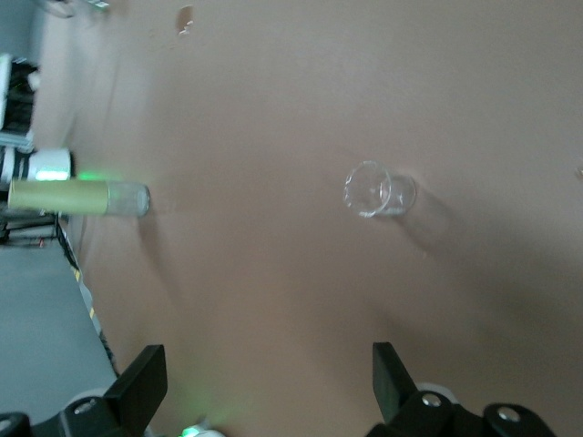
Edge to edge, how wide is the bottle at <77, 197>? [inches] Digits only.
2.7
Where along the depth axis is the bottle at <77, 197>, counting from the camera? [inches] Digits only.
25.7
